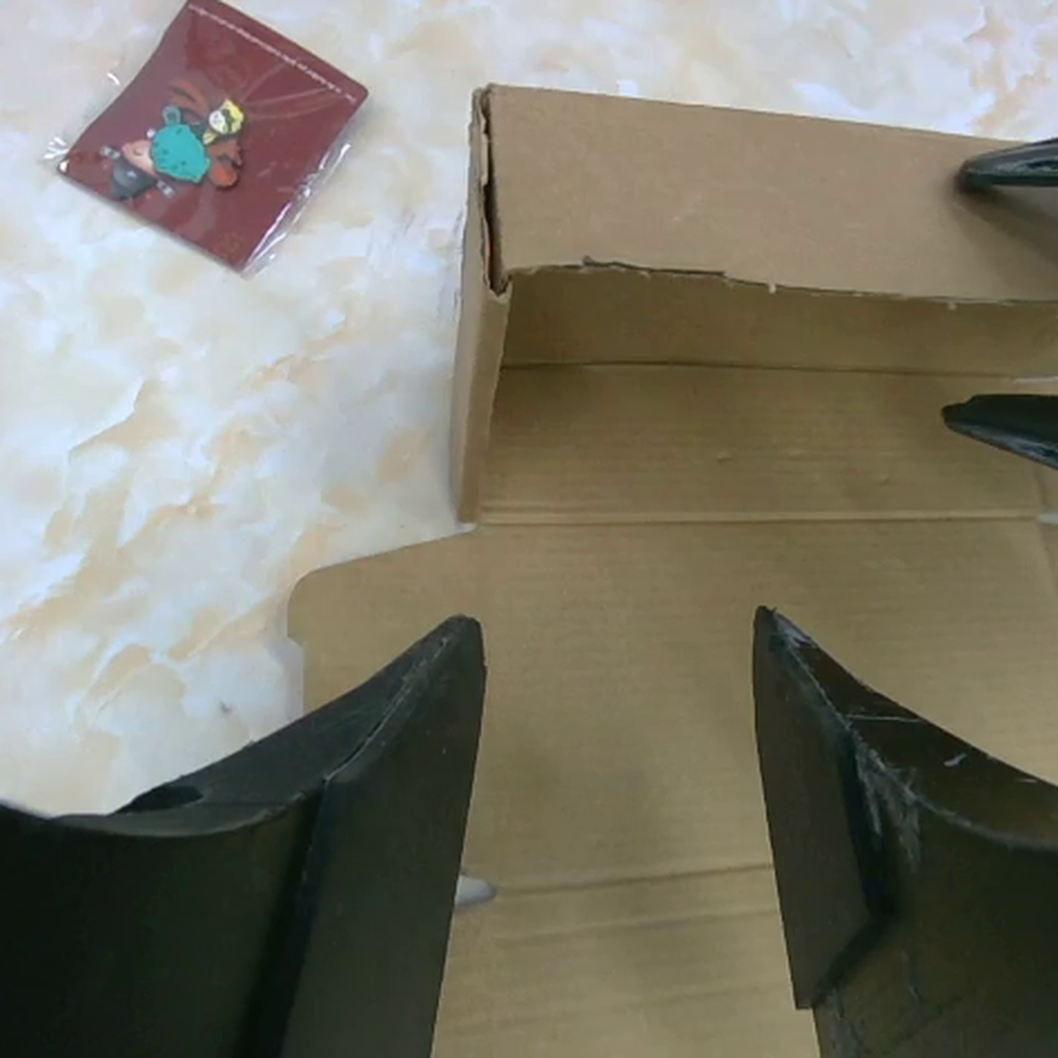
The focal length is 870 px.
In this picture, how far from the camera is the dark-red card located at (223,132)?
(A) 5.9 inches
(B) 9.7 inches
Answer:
(B) 9.7 inches
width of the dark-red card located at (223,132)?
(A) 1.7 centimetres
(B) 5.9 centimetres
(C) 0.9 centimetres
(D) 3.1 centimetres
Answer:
(B) 5.9 centimetres
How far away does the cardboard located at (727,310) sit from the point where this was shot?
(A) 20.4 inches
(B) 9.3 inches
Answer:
(B) 9.3 inches
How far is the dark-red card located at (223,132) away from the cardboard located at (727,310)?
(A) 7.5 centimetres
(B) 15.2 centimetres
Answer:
(B) 15.2 centimetres
